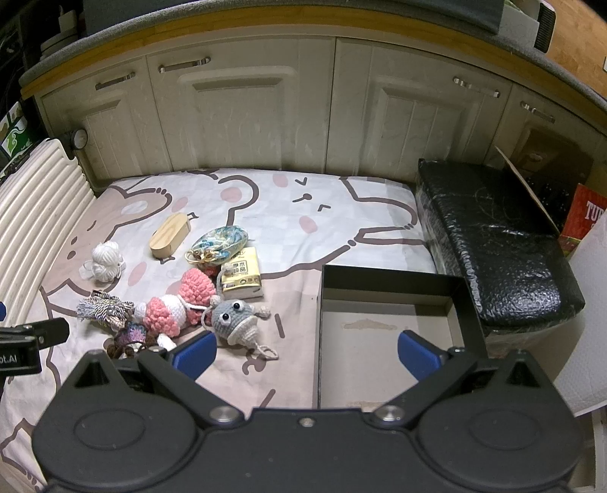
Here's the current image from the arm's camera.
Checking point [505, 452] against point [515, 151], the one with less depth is point [505, 452].
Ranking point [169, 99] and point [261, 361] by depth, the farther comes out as point [169, 99].
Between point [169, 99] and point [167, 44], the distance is twelve centimetres.
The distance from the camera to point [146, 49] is thirty-three centimetres.
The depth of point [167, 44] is thirty-three centimetres.
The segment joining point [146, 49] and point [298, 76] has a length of twenty-nine centimetres.
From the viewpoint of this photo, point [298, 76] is forty-one centimetres away.
